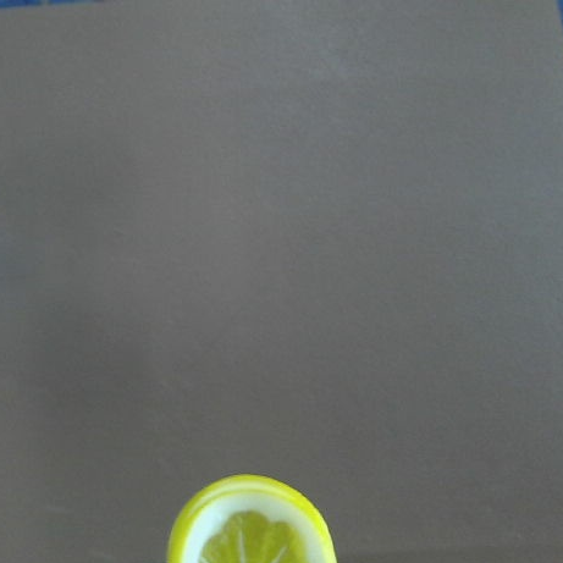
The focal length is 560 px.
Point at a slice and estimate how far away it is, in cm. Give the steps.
Location: (248, 531)
Endpoints: (172, 530), (327, 530)
Apparent size = 327 - 172 = 155 px
Real size ≈ 4.0 cm
Depth = focal length × real size / apparent size = 560 × 4.0 / 155 = 14.5 cm
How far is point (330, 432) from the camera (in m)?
0.30
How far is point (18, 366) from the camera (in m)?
0.32
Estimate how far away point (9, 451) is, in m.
0.31
